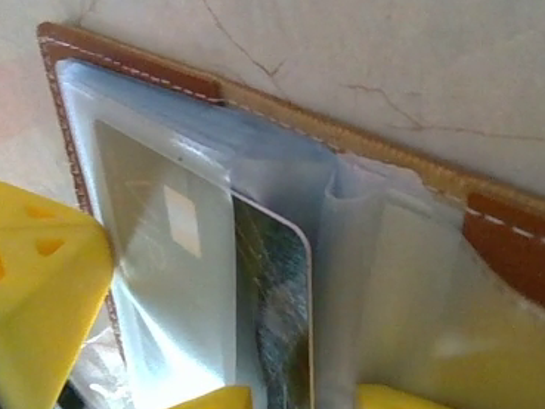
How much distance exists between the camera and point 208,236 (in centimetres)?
8.9

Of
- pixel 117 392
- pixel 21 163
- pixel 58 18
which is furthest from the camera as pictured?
pixel 117 392

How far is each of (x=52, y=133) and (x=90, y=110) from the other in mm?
57

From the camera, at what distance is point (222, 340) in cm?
10.0

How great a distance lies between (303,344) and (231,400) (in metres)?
0.013

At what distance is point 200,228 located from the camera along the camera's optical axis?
91 mm

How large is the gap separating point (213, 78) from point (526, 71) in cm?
5.0

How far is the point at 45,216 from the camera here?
0.398ft

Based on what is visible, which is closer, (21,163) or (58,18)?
(58,18)

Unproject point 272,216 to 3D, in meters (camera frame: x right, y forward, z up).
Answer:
(0.000, 0.075, -0.002)

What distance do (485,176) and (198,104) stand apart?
0.155 feet

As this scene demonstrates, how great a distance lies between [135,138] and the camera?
3.85 inches

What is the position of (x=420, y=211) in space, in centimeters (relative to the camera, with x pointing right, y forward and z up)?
(1.7, 6.8, -0.1)

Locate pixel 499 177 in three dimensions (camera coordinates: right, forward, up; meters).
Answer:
(0.025, 0.062, 0.003)

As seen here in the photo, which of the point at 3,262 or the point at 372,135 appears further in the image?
the point at 3,262

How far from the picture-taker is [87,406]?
1.029 feet

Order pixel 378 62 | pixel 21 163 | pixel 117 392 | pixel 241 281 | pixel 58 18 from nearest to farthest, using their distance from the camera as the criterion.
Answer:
pixel 378 62 < pixel 241 281 < pixel 58 18 < pixel 21 163 < pixel 117 392

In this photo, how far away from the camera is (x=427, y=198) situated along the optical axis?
0.067 meters

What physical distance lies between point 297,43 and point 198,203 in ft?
0.093

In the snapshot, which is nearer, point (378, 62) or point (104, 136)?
point (378, 62)

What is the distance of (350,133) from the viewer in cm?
7.4

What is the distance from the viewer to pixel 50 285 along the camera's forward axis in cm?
10.7
